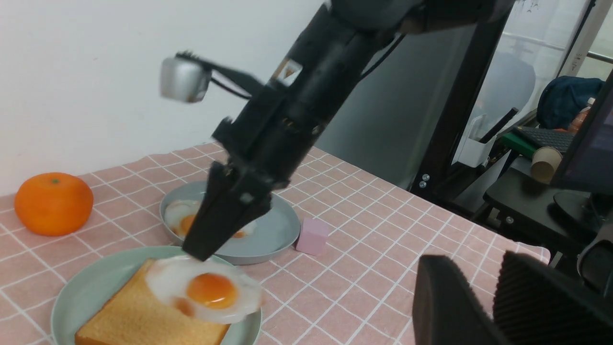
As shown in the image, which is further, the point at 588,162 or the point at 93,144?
the point at 588,162

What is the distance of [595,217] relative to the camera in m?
1.007

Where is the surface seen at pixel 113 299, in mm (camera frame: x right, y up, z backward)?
(-179, -111, -398)

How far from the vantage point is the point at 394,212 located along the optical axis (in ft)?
2.597

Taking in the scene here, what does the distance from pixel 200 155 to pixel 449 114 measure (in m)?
0.576

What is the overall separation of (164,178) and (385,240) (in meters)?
0.364

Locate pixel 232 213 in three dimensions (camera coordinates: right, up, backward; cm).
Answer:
(-5.9, -2.8, -33.0)

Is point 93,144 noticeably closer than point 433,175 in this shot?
Yes

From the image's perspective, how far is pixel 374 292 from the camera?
565mm

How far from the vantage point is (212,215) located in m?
0.334

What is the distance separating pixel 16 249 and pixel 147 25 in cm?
33.9

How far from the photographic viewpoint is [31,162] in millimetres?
553

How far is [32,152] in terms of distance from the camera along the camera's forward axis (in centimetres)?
54.9

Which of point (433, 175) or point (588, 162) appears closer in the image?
point (588, 162)

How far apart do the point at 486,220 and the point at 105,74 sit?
32.97 inches

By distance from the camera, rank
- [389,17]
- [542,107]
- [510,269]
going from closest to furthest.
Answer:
[510,269] < [389,17] < [542,107]

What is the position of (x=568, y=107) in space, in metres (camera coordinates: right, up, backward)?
(0.935, 0.255, -1.567)

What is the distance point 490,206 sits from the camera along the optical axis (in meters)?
1.006

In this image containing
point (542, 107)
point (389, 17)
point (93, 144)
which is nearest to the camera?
point (389, 17)

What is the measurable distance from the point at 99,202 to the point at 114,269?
0.159m

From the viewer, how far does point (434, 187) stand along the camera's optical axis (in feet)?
3.388

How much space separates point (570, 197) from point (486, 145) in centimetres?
23.9

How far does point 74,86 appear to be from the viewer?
56.0 cm
